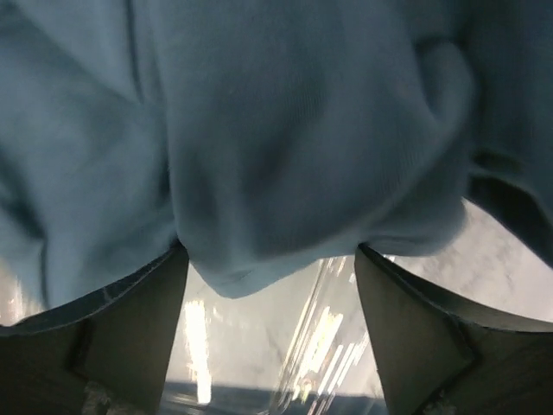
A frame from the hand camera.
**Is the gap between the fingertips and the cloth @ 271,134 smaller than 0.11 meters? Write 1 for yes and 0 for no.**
1

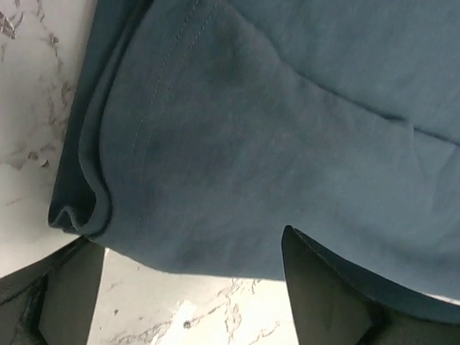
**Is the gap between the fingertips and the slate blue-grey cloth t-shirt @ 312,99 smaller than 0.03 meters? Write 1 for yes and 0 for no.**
0

